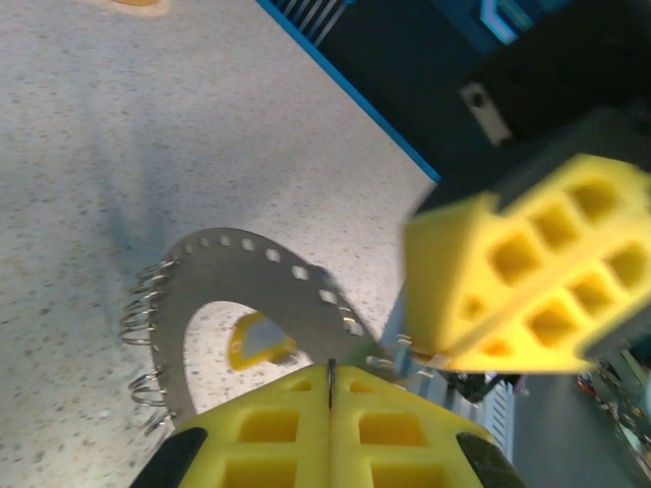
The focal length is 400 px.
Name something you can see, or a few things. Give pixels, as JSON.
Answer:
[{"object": "keyring", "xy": [238, 266]}]

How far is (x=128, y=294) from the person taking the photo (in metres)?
0.240

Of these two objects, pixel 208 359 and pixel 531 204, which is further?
pixel 208 359

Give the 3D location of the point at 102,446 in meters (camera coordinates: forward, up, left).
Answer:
(0.190, -0.099, 0.108)

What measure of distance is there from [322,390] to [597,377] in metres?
0.685

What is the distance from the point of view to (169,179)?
30.9 cm

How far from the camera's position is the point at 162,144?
32.6 centimetres

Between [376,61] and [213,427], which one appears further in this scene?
[376,61]

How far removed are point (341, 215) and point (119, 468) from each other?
30.2 cm

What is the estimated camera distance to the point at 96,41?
346 millimetres

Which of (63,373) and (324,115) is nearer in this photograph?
(63,373)

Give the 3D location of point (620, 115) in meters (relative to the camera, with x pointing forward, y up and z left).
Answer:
(0.091, 0.030, -0.069)

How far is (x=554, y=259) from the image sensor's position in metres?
0.090

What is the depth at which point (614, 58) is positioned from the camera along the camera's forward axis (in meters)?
0.096

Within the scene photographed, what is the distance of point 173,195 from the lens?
0.995 feet

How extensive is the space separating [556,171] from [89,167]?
28.5 centimetres

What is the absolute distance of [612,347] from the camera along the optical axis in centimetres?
9.5

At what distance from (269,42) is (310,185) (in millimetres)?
272
